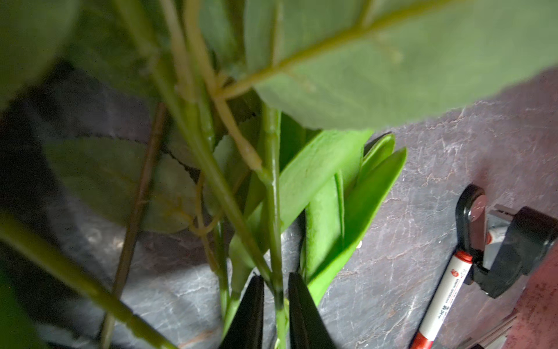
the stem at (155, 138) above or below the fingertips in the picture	above
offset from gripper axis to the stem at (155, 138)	4.6 centimeters to the left, then 6.5 centimeters up
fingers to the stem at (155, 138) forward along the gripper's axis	1.0 centimeters
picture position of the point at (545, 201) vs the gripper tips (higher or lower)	higher
